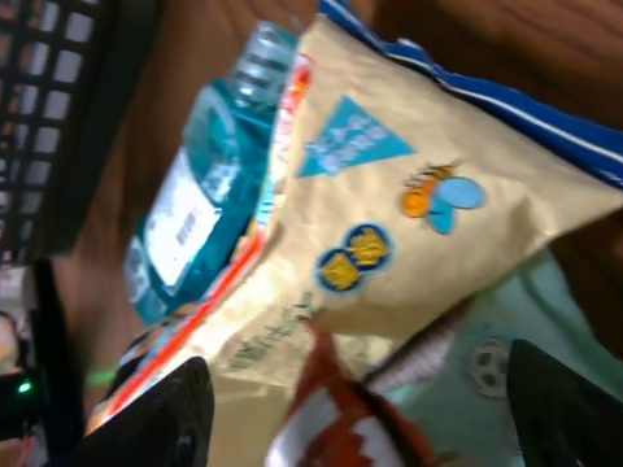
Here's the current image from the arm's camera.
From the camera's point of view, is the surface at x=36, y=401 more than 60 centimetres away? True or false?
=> false
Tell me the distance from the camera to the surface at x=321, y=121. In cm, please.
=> 12.0 centimetres
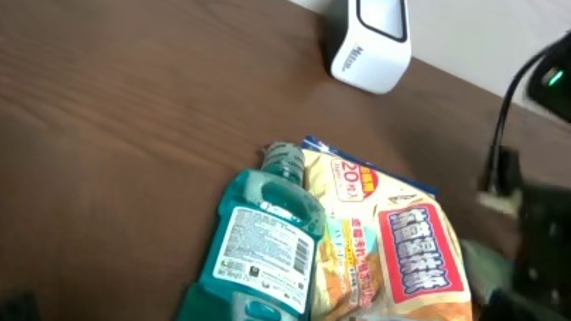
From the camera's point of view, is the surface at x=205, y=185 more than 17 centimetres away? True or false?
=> true
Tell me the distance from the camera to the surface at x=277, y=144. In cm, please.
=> 35.5 centimetres
